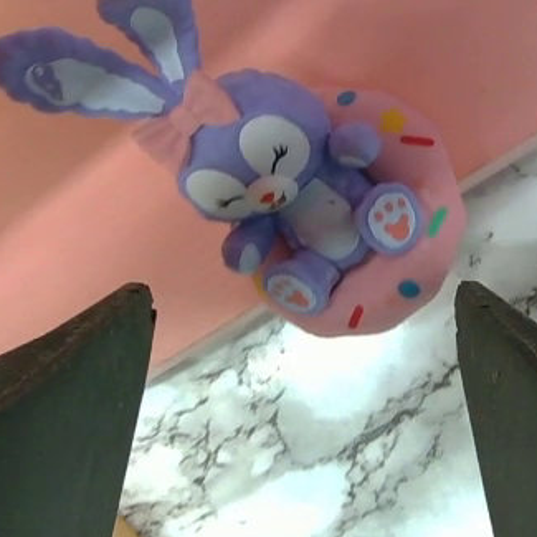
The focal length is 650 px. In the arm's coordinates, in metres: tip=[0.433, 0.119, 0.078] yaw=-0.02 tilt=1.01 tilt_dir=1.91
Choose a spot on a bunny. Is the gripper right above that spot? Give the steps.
Bunny: at (251, 146)
Spot straight below the gripper: (301, 300)
Gap right in the picture ≈ 0.000 m
Gap up in the picture ≈ 0.033 m
Picture right, in the arm's axes = (cos(yaw), sin(yaw)) = (cos(-0.02), sin(-0.02)) = (1.000, -0.020)
Picture up, in the arm's axes = (-sin(yaw), cos(yaw)) = (0.020, 1.000)
Move = gap right · picture right + gap up · picture up = 0.000 · (1.000, -0.020) + 0.033 · (0.020, 1.000) = (0.001, 0.033) m
New position = tip + move = (0.433, 0.119) + (0.001, 0.033) = (0.434, 0.152) m
Length of the move = √(0.001² + 0.033²) = 0.033 m
Lined up (within 0.02 m)? 0.033 ≥ 0.02, so no
